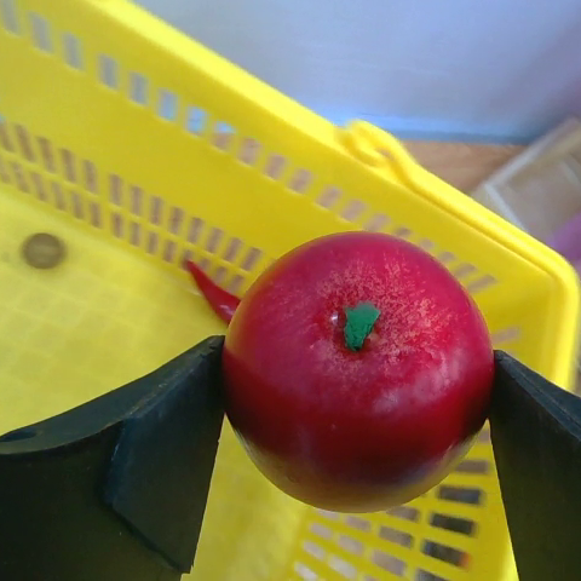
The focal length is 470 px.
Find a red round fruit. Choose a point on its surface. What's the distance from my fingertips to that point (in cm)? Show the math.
Where the fingertips would meet: at (357, 353), depth ≈ 14.9 cm
Red round fruit: at (358, 366), depth ≈ 10.6 cm
Forward = object depth - fingertip depth = 10.6 - 14.9 = -4.3 cm
Right of the fingertips ≈ 0.1 cm
Down from the fingertips ≈ -0.2 cm
Distance = sqrt(forward^2 + right^2 + down^2) = sqrt((-4.3)^2 + 0.1^2 + (-0.2)^2) = 4.3 cm
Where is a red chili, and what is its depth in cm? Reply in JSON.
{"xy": [224, 303], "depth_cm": 39.7}
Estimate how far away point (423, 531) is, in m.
0.259
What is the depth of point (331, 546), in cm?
33.6
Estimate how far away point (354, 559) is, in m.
0.303
